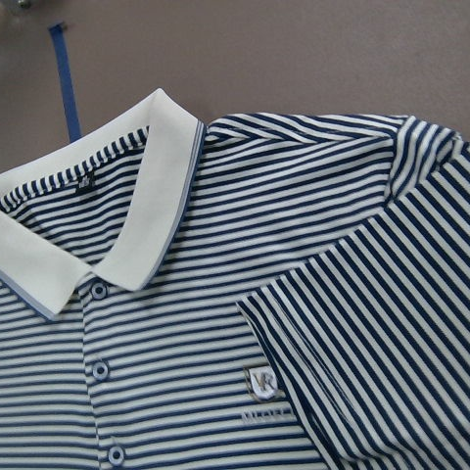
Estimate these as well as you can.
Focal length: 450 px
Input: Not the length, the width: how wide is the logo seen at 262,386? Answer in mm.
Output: 16 mm
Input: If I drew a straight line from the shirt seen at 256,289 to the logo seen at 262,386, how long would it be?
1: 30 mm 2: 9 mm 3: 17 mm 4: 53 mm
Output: 4
